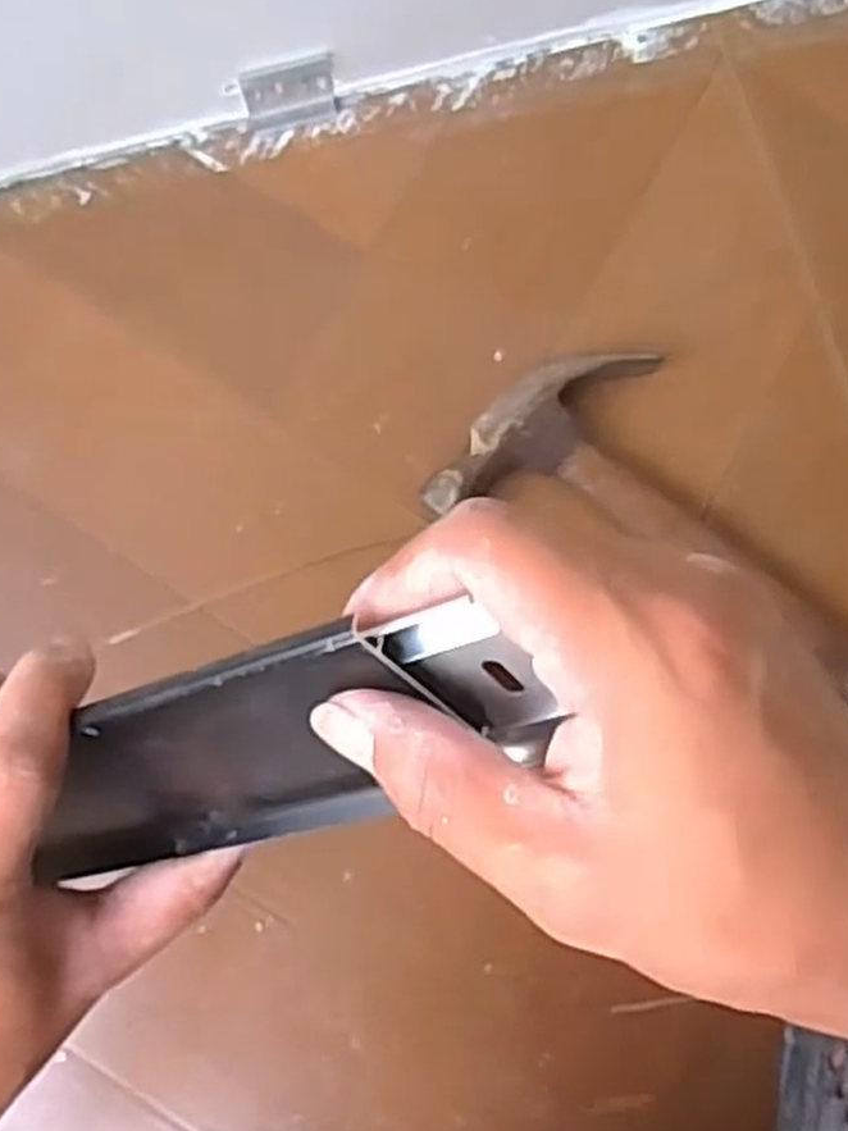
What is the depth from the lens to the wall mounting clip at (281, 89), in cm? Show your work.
Edges: (242, 103), (335, 80)
Real size across the view ≈ 5.7 cm
Size in the image = √((335 − 242)² + (103 − 80)²) = 96 px
Focal length ≈ 1010 px
Distance = focal length × real size / size in the image = 1010 × 5.7 / 96 = 60.0 cm
